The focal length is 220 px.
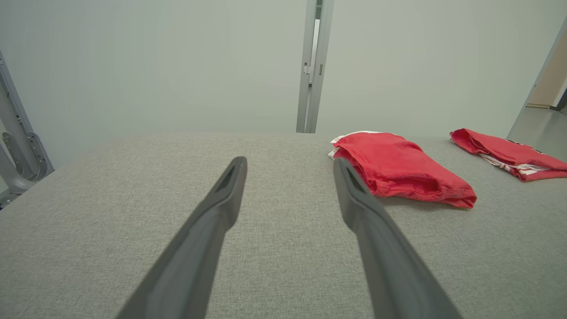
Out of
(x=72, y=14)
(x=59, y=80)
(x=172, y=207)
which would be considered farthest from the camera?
(x=59, y=80)

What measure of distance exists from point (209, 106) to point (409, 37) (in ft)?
2.425

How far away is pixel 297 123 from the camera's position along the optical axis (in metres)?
0.848

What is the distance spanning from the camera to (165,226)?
25.0 centimetres

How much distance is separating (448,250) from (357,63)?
2.184 ft

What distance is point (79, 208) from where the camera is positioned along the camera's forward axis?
0.269m

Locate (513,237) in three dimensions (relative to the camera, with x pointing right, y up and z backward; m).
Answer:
(0.300, -0.112, -0.266)

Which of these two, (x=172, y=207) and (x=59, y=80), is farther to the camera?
(x=59, y=80)

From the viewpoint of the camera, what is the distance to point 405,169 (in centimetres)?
29.8

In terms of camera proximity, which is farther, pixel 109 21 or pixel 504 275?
pixel 109 21

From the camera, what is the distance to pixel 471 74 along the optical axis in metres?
0.808

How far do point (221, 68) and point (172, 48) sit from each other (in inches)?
6.42

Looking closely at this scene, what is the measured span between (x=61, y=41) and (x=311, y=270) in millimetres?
967

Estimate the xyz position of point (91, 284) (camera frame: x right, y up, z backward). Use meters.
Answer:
(-0.180, -0.124, -0.190)

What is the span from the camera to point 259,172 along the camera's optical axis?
350 millimetres

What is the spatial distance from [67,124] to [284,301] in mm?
1010

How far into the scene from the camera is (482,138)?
48.9 cm

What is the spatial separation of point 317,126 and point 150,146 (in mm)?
590

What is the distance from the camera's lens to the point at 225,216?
0.078m

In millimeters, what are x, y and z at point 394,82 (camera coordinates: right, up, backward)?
(410, 257, -795)

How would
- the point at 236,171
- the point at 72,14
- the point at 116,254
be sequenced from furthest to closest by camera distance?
the point at 72,14 > the point at 116,254 > the point at 236,171

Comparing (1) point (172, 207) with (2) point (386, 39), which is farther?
(2) point (386, 39)

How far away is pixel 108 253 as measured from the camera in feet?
0.712
